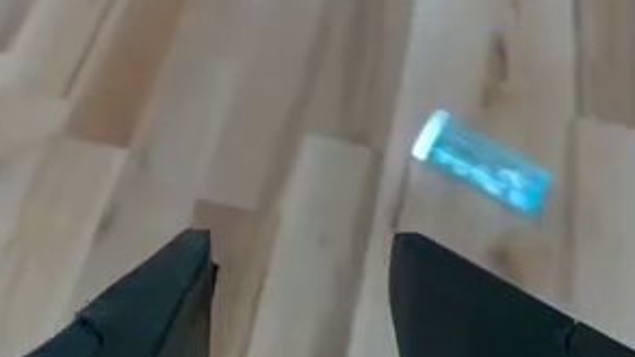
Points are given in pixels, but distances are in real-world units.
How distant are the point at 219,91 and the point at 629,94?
0.218 m

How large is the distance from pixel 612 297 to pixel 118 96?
0.866ft

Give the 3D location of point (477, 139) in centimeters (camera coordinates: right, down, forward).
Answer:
(7.9, -2.0, 36.0)

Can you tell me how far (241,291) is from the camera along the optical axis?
1.072 feet

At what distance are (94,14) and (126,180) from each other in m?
0.116

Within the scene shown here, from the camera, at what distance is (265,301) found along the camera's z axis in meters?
0.325

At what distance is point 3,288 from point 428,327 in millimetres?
283

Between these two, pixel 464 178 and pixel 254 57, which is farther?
pixel 254 57

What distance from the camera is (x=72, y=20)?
400 mm

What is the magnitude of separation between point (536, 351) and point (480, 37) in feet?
1.148

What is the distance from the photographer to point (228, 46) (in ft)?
1.289

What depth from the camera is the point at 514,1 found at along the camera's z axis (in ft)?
1.361

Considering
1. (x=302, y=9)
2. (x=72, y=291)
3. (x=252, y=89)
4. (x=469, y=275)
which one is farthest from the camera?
(x=302, y=9)

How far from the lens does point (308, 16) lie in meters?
0.405

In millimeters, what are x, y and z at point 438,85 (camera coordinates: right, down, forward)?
(64, -51, 385)

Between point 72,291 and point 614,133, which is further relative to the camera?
point 614,133

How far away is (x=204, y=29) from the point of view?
0.398 m

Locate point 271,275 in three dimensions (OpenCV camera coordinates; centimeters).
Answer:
(-2.2, 4.5, 33.1)

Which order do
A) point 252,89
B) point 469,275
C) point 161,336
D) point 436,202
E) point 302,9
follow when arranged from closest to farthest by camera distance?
point 161,336 → point 469,275 → point 436,202 → point 252,89 → point 302,9

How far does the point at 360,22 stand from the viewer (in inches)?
15.91

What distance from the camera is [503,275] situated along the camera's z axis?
336mm

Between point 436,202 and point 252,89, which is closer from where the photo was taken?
point 436,202

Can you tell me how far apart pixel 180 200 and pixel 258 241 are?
0.147 feet
